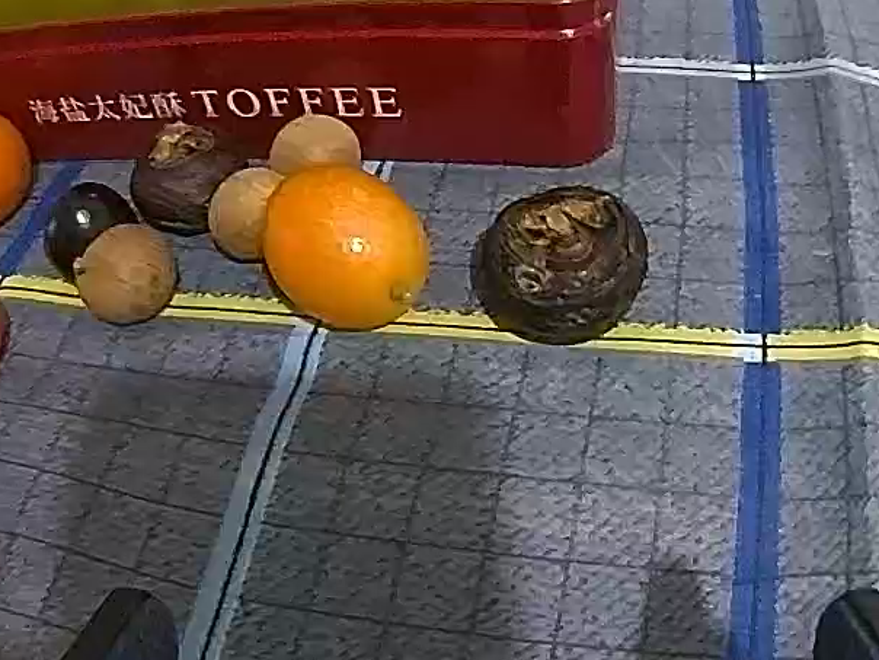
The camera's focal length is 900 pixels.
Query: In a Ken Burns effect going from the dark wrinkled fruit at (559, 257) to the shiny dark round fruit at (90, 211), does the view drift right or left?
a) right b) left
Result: b
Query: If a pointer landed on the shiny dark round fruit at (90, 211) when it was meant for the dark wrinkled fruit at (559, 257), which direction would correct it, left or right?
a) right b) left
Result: a
